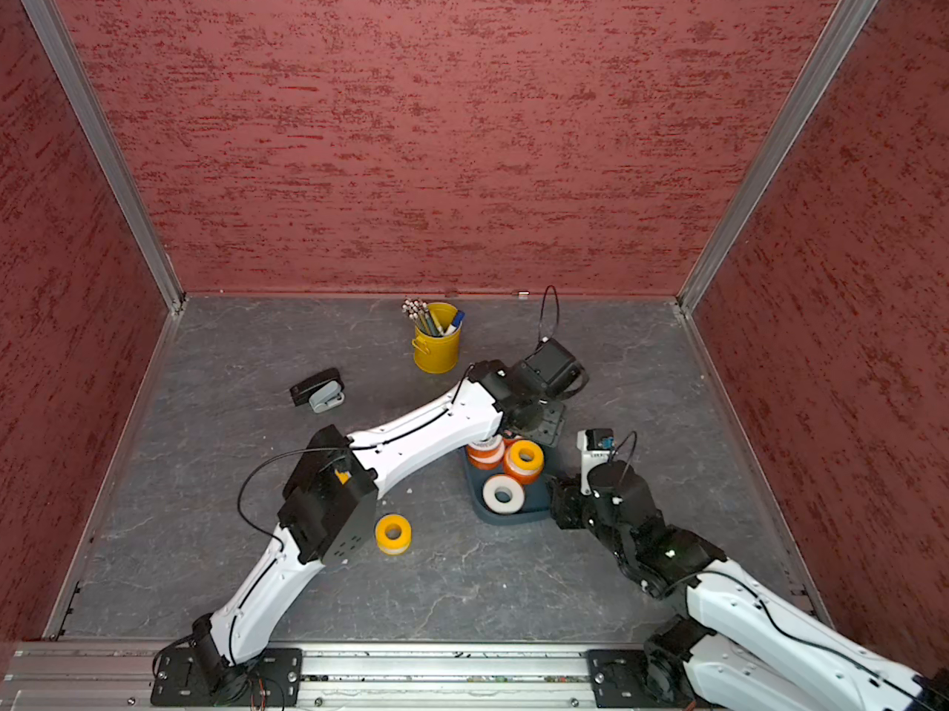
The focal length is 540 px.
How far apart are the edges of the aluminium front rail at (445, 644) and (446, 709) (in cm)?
8.0
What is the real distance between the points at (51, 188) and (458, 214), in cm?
71.1
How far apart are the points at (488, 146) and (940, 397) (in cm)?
74.3
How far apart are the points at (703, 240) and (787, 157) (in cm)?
22.5
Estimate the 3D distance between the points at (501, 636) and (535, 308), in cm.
69.4
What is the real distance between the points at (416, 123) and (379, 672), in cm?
87.8
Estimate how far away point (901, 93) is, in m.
0.736
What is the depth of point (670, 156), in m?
0.996
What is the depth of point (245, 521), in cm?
54.0
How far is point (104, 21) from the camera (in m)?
0.824
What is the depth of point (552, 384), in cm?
70.0
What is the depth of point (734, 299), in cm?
111.2
